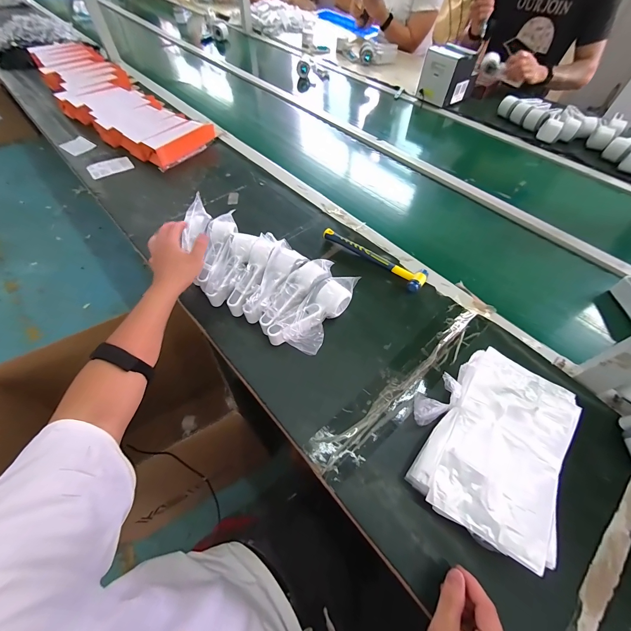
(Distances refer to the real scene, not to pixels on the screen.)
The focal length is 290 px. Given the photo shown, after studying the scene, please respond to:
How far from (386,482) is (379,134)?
77.45 inches

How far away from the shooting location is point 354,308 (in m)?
0.573

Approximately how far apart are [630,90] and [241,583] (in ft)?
8.634

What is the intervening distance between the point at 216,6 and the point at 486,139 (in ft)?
6.228

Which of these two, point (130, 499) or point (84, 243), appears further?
point (84, 243)

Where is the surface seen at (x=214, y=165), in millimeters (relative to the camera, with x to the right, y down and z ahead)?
(-297, -439, 856)

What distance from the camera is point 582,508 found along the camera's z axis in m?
0.405

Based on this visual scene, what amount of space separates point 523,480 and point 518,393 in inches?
4.46

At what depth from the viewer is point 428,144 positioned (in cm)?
120.9

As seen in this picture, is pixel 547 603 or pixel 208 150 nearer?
pixel 547 603

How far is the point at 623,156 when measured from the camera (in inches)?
33.71

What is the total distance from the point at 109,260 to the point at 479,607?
1.948 m

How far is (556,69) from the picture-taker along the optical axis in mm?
1101

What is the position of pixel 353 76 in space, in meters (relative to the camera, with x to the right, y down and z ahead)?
(0.167, -1.059, 1.291)

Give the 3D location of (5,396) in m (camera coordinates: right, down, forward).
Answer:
(-0.674, 0.176, 0.635)

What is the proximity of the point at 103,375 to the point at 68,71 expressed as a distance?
4.422 feet

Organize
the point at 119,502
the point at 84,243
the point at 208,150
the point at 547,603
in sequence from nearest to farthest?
the point at 119,502 < the point at 547,603 < the point at 208,150 < the point at 84,243

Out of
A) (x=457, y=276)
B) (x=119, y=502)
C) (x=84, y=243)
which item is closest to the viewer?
(x=119, y=502)

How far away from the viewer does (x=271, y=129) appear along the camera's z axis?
1780mm

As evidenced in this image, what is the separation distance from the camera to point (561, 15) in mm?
1072

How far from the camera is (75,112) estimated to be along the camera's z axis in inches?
36.78

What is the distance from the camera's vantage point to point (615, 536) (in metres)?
0.383

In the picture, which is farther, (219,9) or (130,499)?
(219,9)
